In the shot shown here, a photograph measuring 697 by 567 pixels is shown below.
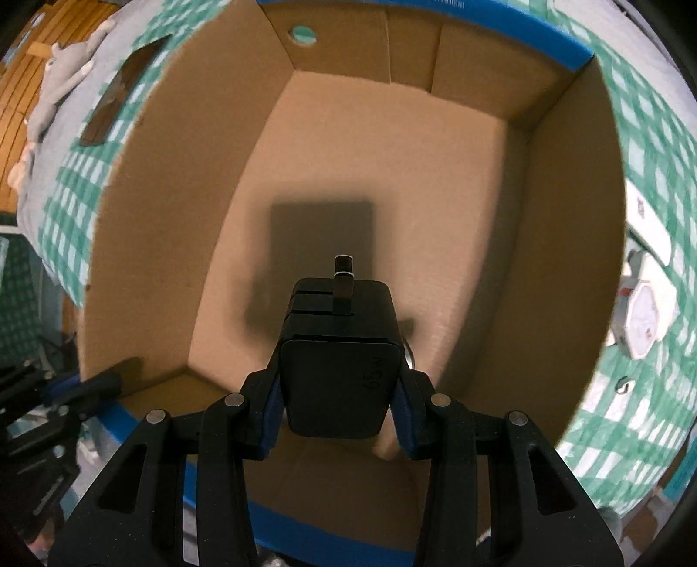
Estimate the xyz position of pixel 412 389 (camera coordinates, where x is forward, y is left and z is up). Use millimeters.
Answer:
(85, -25, -36)

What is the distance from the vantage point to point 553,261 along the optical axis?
0.109m

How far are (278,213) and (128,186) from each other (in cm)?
11.4

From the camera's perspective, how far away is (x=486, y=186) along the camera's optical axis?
0.556ft

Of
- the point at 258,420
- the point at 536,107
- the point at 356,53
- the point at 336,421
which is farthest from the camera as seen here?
the point at 356,53

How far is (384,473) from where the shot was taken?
0.165m

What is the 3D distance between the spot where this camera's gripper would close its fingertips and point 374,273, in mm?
74

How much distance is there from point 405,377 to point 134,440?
91 mm

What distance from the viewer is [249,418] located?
0.232ft

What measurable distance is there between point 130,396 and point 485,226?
284 mm

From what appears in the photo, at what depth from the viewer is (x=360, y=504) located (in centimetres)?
12.5

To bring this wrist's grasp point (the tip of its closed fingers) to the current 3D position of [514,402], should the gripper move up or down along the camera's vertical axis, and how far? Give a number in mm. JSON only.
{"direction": "down", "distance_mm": 24}

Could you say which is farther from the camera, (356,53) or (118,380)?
(356,53)

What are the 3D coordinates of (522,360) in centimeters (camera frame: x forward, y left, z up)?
(11.3, -9.6, -4.0)

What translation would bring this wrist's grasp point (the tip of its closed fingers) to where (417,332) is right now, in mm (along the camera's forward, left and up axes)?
(50, -54, 2)

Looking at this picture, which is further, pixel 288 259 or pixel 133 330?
pixel 288 259

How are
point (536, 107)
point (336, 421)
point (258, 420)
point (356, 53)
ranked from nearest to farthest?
point (258, 420) < point (336, 421) < point (536, 107) < point (356, 53)

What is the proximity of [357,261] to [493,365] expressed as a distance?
0.115 meters

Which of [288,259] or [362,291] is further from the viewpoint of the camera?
[288,259]

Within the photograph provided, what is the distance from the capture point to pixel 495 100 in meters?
0.147

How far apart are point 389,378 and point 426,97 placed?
0.696 feet

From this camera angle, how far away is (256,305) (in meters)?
0.201

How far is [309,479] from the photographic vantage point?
0.459 feet

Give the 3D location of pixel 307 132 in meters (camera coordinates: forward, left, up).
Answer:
(0.193, 0.025, 0.121)

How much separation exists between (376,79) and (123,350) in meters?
0.280

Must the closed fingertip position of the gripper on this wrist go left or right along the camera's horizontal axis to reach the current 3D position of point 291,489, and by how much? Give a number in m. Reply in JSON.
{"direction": "left", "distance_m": 0.029}

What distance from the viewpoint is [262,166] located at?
200mm
